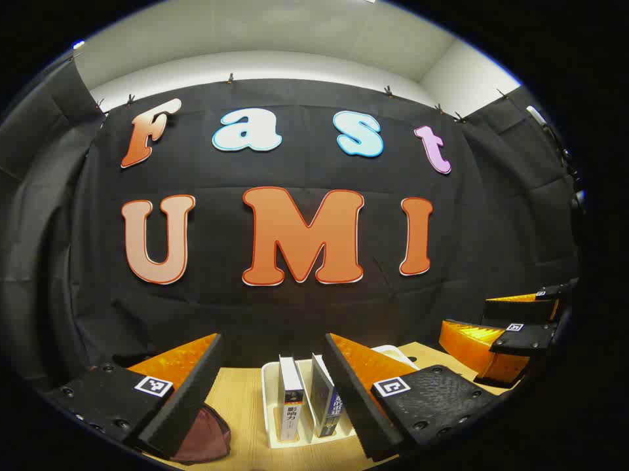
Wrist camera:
What's the camera depth reading for pixel (136, 320)? Answer in a sentence.

In this image, the depth of pixel (136, 320) is roughly 20 in.

Q: distance between pixel (250, 143) and pixel (136, 320)? Answer in a sentence.

Going straight from pixel (250, 143) to pixel (136, 320) covers 33 in.

closest to cam between pixel (250, 143) and pixel (371, 154)? Answer in a sentence.

Of the two, pixel (250, 143) and pixel (371, 154), the one nearest the camera is pixel (250, 143).

